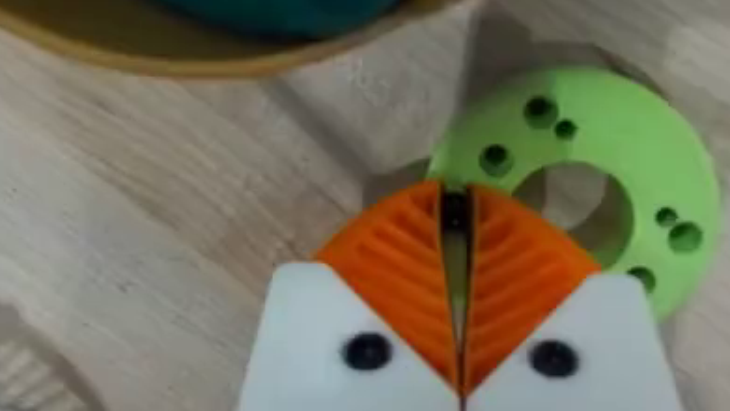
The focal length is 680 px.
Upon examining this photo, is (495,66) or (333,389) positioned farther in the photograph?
(495,66)

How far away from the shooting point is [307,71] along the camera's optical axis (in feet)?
0.699

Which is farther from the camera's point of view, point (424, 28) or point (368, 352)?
point (424, 28)

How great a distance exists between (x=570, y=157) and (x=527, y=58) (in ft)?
0.113

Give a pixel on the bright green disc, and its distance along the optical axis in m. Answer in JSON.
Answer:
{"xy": [624, 182], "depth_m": 0.190}

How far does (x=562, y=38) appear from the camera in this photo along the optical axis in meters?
0.198

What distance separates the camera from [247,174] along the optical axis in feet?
0.747

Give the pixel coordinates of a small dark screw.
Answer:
(454, 212)

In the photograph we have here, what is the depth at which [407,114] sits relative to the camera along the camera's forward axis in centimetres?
21.3

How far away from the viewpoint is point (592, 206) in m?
0.212

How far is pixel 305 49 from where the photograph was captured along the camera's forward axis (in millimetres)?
112

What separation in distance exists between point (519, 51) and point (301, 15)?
0.373 feet

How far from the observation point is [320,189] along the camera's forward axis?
22.6 centimetres

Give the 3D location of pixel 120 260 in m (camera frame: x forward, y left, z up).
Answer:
(0.245, 0.082, -0.018)

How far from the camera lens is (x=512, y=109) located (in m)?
0.188

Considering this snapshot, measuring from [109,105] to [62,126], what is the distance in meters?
0.018

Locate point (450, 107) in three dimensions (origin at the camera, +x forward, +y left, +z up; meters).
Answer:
(0.210, -0.027, 0.031)

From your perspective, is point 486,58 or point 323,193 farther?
point 323,193

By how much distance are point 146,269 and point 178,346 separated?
3.1 centimetres
